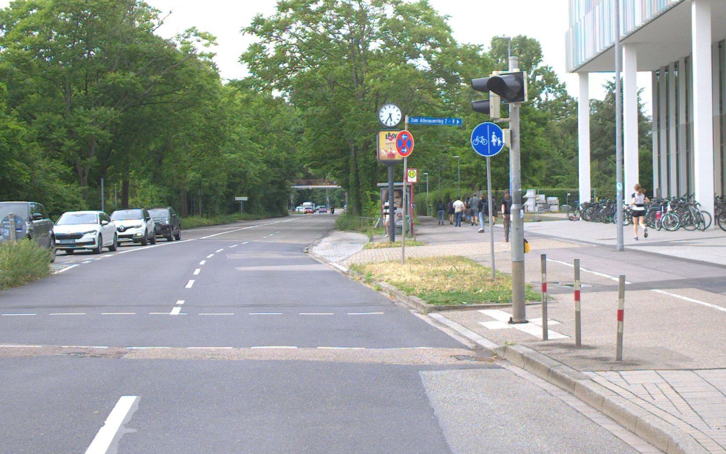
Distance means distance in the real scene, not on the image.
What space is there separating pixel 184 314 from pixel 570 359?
836 cm

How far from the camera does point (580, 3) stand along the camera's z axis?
79.9 m

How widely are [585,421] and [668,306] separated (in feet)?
31.3

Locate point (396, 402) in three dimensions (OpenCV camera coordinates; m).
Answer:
(0.26, 1.38, 11.75)

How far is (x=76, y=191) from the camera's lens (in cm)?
7689

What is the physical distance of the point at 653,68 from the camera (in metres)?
79.4

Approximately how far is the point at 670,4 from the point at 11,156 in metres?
29.6

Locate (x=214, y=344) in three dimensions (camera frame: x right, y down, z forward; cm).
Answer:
(-167, 132, 1669)

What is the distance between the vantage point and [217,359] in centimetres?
1506

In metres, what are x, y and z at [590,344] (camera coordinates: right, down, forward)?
(2.22, 1.14, 14.51)

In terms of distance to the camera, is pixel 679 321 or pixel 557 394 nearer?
pixel 557 394

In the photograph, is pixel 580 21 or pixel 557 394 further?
pixel 580 21

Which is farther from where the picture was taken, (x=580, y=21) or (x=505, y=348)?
(x=580, y=21)

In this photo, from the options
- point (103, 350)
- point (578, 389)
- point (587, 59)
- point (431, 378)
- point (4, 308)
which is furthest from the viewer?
point (587, 59)

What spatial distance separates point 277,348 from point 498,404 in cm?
487

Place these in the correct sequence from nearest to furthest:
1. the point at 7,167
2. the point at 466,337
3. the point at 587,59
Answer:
the point at 466,337 → the point at 7,167 → the point at 587,59

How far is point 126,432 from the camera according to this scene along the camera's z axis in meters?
10.1

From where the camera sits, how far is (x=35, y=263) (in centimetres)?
3002

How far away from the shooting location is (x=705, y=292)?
22.0 meters

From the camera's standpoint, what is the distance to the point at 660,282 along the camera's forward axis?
81.2 feet

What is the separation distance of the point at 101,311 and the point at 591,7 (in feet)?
190

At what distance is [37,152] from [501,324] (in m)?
53.8

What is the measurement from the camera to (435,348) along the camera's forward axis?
16.2m
